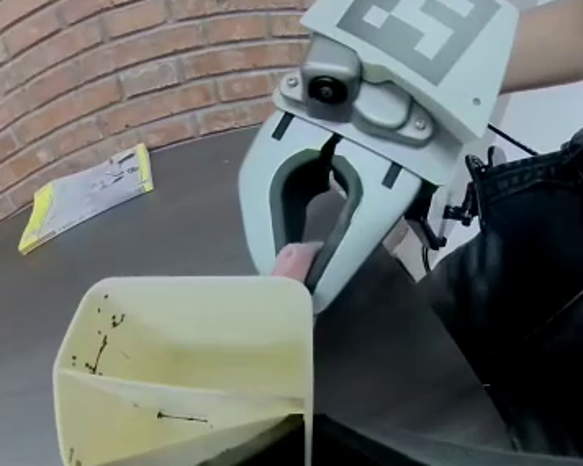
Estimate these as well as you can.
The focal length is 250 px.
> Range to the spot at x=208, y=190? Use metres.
0.379m or so.
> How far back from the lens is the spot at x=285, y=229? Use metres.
Looks like 0.138m.
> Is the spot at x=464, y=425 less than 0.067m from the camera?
No.
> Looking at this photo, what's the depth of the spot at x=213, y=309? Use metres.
I'd estimate 0.132m.
